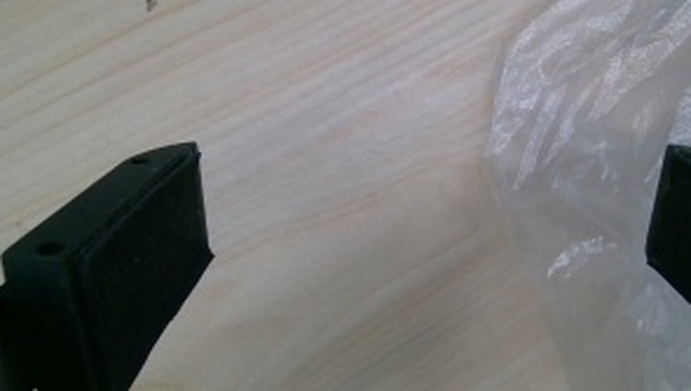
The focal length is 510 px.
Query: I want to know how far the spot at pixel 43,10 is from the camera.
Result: ~21.8 cm
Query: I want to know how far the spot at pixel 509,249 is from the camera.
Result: ~17.3 cm
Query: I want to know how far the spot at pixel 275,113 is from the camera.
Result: ~19.5 cm
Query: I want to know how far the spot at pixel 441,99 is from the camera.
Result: ~18.8 cm
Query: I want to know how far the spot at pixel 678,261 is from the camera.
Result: ~8.9 cm
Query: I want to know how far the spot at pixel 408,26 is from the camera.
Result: ~19.6 cm
